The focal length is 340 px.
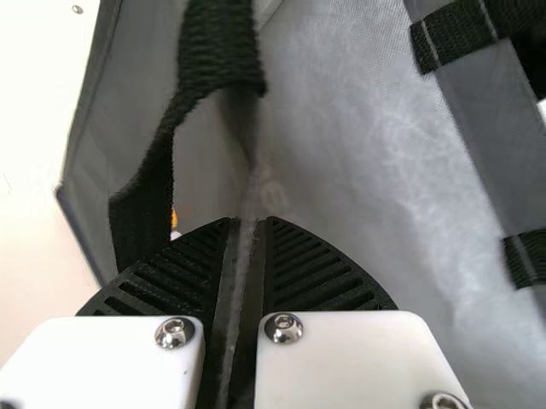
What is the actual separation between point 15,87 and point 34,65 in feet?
0.144

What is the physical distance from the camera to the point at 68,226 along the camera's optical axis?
0.405 metres

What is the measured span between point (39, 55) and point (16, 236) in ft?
0.839

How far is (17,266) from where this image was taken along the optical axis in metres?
0.369

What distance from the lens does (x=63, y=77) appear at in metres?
0.463

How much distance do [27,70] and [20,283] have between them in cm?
28.2

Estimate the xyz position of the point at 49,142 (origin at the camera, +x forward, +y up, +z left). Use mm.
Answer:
(427, 79, 289)

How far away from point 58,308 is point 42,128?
22.9 centimetres

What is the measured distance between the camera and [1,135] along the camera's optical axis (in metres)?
0.402

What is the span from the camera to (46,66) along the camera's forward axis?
45.7 centimetres

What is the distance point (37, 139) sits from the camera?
1.380ft

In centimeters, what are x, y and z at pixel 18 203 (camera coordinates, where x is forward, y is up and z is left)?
(38.8, 0.1, 29.9)

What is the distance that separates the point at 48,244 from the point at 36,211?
0.042m

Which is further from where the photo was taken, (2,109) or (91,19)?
(91,19)

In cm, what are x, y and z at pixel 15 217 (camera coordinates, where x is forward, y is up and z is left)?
(38.2, -1.6, 29.7)

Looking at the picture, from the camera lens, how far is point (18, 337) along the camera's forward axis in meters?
0.349

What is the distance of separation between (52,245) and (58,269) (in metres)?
0.030

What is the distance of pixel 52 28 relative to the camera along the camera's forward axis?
47.8 cm

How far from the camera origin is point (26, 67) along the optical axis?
442 millimetres
